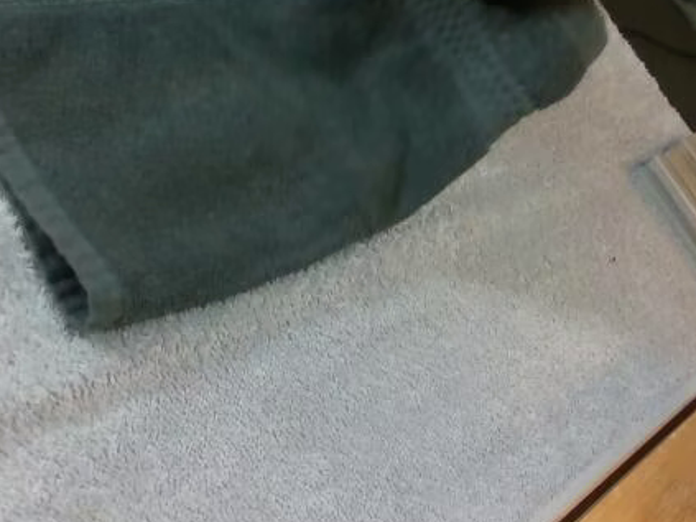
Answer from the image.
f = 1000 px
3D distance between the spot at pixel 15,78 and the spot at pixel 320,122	13 centimeters
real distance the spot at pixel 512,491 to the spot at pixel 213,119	19 centimeters
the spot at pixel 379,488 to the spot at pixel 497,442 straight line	7 centimeters
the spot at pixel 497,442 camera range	41 centimeters
